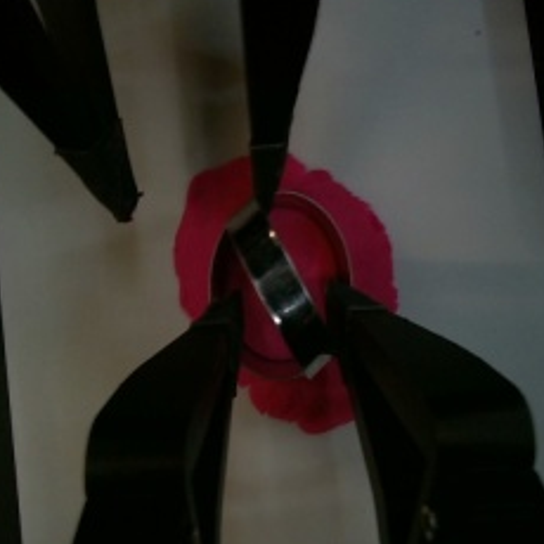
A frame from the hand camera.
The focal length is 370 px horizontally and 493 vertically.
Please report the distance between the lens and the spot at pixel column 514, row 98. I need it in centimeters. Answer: That's 16.4 cm.
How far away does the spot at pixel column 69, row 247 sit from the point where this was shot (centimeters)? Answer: It's roughly 16.3 cm from the lens.
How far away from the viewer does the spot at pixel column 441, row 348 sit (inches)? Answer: Estimated at 3.6 in.
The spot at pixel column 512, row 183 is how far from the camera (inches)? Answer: The spot at pixel column 512, row 183 sits about 6.5 in away.
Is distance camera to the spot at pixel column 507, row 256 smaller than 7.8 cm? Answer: Nope
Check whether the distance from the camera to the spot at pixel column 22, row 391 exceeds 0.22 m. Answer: Nope
